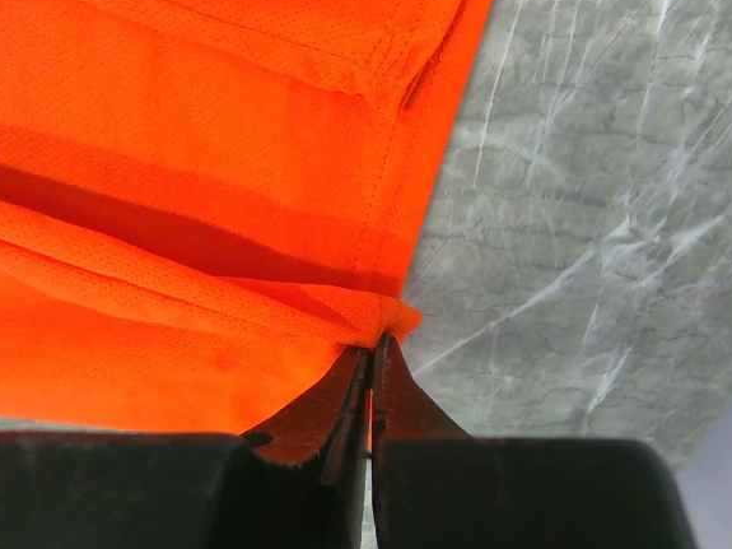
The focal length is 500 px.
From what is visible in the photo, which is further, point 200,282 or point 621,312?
point 621,312

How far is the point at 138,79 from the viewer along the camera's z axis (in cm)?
14.1

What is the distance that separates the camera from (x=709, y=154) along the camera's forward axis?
158mm

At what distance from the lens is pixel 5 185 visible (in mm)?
150

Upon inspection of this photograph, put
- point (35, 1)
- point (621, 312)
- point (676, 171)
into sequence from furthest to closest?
point (621, 312) → point (676, 171) → point (35, 1)

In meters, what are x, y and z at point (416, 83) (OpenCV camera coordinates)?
(0.015, -0.054, 0.143)

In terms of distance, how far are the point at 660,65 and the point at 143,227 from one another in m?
0.164

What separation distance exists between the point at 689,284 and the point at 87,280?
20.3 cm

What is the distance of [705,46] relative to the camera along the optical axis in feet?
0.476

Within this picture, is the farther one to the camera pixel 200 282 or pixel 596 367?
pixel 596 367

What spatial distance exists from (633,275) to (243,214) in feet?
0.446

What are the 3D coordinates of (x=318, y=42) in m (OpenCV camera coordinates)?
(-0.013, -0.062, 0.135)

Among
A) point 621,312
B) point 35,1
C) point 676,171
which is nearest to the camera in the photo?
point 35,1

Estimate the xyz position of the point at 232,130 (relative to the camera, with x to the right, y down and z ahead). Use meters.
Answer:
(-0.038, -0.041, 0.147)

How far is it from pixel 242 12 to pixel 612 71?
10.7 centimetres

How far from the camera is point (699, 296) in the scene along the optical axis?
0.180 m

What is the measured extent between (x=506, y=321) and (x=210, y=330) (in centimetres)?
10.2

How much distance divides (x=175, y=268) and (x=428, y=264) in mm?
79

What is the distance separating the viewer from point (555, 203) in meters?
0.162

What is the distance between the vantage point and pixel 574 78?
14.7 centimetres

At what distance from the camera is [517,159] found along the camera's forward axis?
15.6cm

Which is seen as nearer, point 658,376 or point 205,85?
point 205,85

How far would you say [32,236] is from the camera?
0.144m
